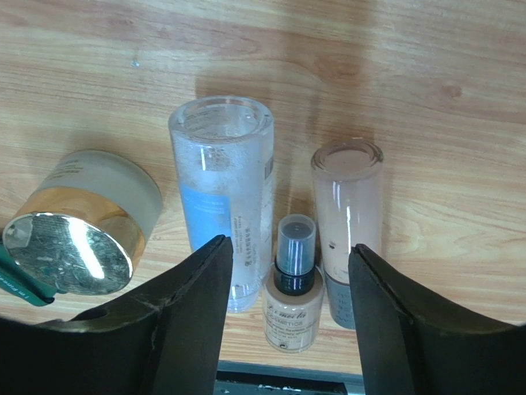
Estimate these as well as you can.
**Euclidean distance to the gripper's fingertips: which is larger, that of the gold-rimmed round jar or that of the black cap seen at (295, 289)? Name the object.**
The gold-rimmed round jar

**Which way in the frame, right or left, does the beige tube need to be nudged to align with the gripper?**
Left

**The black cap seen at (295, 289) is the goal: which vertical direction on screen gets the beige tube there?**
Down

